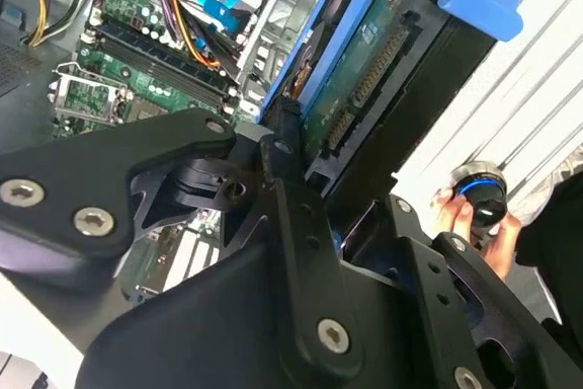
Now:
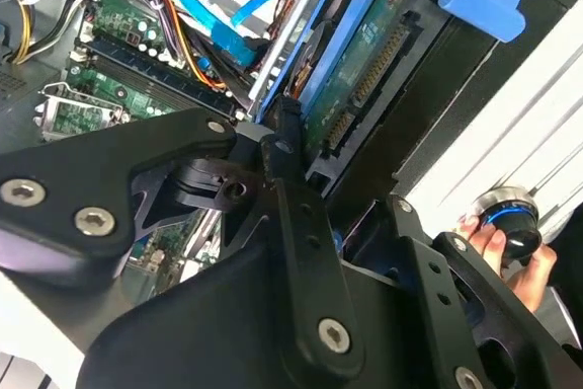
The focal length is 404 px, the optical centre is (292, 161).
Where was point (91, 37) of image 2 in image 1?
[100, 21]
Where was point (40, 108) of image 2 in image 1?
[54, 86]
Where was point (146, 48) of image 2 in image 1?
[148, 31]
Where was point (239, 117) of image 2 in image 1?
[232, 93]
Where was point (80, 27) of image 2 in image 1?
[90, 13]
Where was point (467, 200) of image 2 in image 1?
[442, 174]
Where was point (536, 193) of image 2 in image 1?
[505, 168]
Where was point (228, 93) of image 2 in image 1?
[222, 72]
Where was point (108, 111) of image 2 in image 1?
[114, 90]
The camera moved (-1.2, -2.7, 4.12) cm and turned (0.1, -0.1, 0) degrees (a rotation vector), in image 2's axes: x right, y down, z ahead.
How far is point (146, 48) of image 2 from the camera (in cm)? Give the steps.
Match in image 1: (148, 31)
Lens distortion: small
Corrected for the turn = (148, 31) rotated by (-0.1, 0.1, 0) degrees = (149, 32)
Parallax in y = 32 − 48 = -16 px
Pixels from centre = 32 − 161 = -129 px
Depth = (focal length × move down − pixels from centre × move ahead) ÷ parallax = (404 × (-2.7) − (-129) × 4.12) ÷ (-16) = (-1090.8 − (-531.48)) ÷ (-16) = -559.32 ÷ (-16) = 35.0 cm
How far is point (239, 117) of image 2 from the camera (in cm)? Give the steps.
Match in image 1: (232, 93)
Lens distortion: small
Corrected for the turn = (232, 93) rotated by (-0.1, 0.1, 0) degrees = (233, 94)
Parallax in y = 94 − 117 = -23 px
Pixels from centre = 94 − 161 = -67 px
Depth = (focal length × move down − pixels from centre × move ahead) ÷ parallax = (404 × (-2.7) − (-67) × 4.12) ÷ (-23) = (-1090.8 − (-276.04)) ÷ (-23) = -814.76 ÷ (-23) = 35.4 cm
